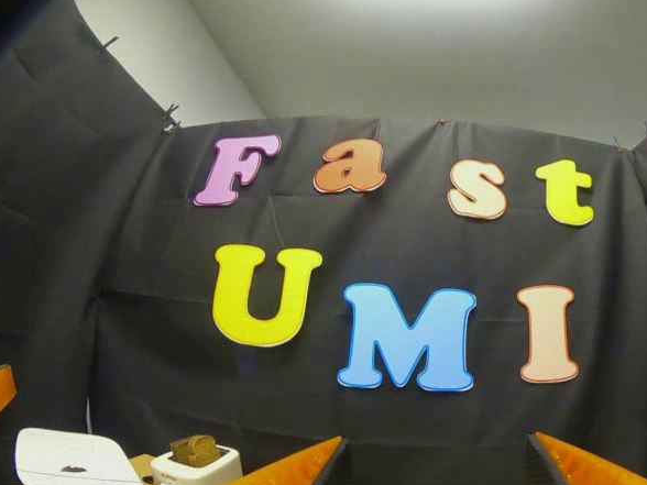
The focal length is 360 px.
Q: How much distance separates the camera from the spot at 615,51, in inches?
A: Estimated at 50.8 inches.
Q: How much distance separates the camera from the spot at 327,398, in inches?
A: Estimated at 33.3 inches.
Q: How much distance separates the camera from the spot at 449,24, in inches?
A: Estimated at 68.2 inches.
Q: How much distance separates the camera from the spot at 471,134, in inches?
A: Estimated at 46.8 inches.
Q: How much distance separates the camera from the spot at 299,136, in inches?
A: Estimated at 48.9 inches.
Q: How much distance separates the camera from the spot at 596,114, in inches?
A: Estimated at 70.7 inches.
